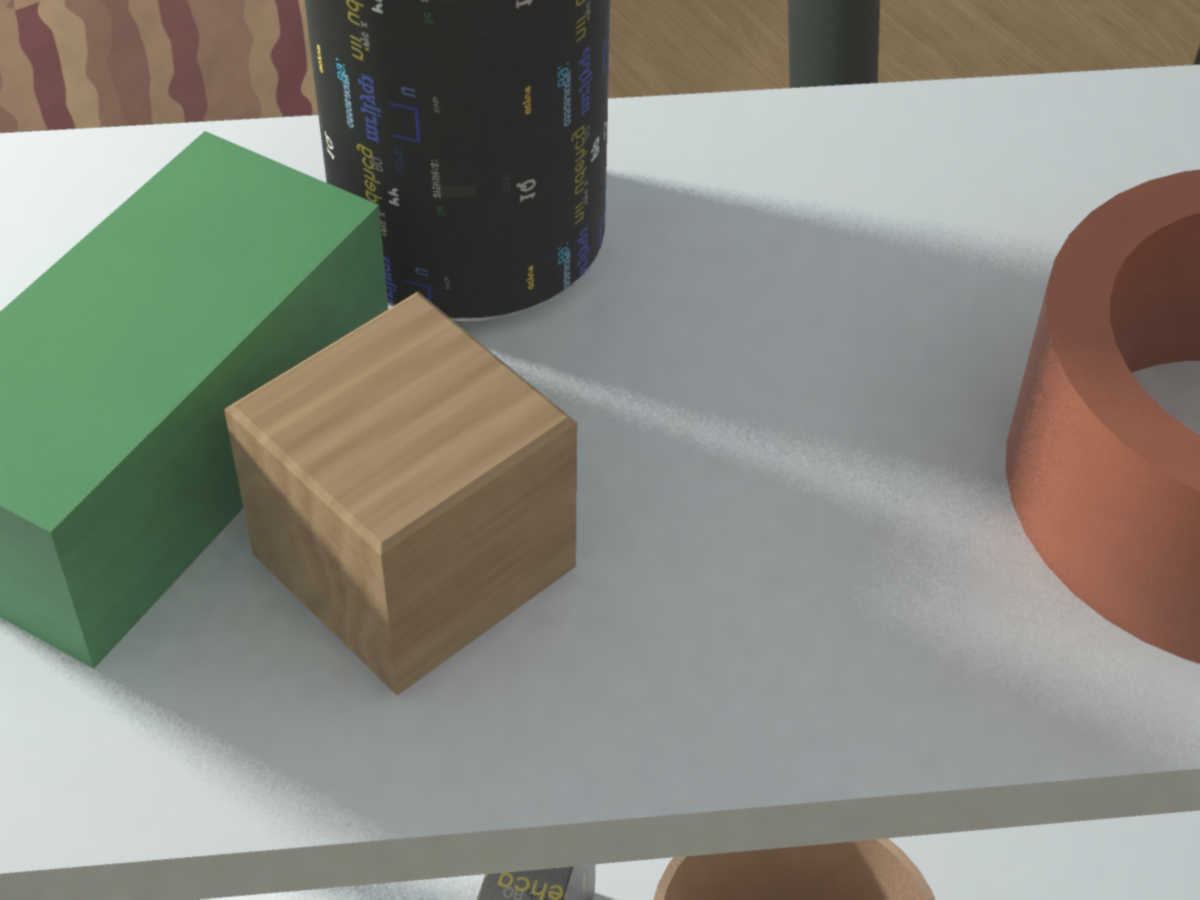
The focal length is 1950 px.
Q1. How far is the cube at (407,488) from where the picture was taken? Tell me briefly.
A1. 36.2 cm, roughly.

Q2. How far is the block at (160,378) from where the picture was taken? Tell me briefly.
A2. 38.5 cm, roughly.

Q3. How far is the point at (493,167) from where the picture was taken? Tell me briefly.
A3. 41.9 cm, roughly.

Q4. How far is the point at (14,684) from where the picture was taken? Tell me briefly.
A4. 39.0 cm, roughly.

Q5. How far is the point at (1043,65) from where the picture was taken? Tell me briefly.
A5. 287.5 cm, roughly.

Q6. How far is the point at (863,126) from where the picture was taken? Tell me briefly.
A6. 50.7 cm, roughly.

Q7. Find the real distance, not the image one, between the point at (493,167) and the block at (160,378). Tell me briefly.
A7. Best guess: 8.6 cm.

